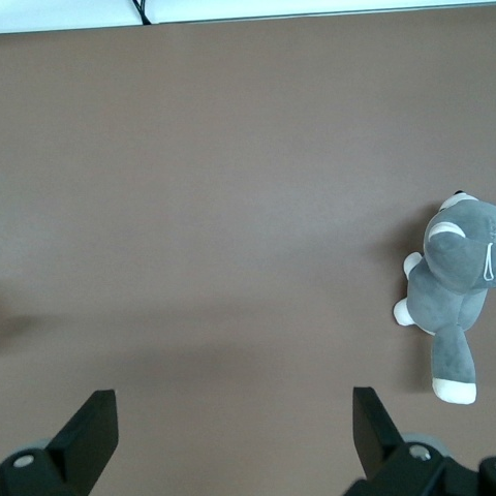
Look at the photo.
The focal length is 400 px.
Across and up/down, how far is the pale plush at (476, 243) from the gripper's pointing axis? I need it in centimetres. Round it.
right 27 centimetres, up 3 centimetres
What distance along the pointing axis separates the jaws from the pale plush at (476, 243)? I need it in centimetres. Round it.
approx. 31 centimetres
